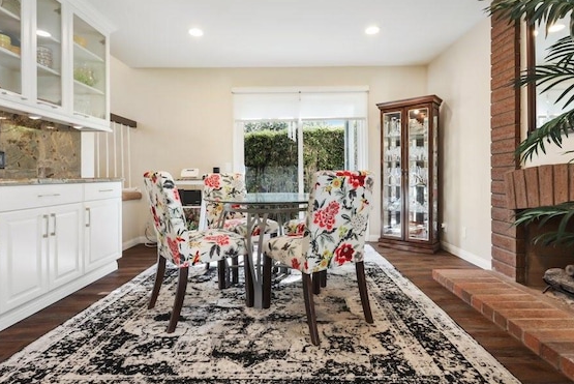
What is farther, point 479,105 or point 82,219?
point 479,105

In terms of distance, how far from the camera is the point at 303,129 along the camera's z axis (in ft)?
14.7

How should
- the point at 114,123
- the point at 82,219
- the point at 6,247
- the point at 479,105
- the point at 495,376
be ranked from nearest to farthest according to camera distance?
the point at 495,376 → the point at 6,247 → the point at 82,219 → the point at 479,105 → the point at 114,123

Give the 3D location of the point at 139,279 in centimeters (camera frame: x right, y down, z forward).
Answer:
(-128, 76, 285)

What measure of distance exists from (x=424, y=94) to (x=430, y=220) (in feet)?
5.79

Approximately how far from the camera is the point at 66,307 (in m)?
2.30

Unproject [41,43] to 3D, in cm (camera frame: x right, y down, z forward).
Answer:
(-188, -114, 247)

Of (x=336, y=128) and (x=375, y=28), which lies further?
(x=336, y=128)

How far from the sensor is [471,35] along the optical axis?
3.23 metres

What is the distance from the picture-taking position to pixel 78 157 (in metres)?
3.14

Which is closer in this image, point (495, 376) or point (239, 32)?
point (495, 376)

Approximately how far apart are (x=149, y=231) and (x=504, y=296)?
4019 millimetres

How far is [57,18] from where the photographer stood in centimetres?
256

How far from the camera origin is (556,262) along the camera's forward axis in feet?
7.91

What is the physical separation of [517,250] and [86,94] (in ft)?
12.8

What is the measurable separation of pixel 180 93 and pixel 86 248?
98.8 inches

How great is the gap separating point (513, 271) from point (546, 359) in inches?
42.4

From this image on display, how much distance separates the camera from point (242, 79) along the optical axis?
4396 mm

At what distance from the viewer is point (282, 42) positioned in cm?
354

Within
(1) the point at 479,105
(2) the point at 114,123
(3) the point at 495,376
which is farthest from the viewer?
(2) the point at 114,123

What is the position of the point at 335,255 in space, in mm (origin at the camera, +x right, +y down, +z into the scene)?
(279, 358, 1849)

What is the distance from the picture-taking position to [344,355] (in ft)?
5.35

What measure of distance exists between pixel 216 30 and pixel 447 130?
2.84 meters
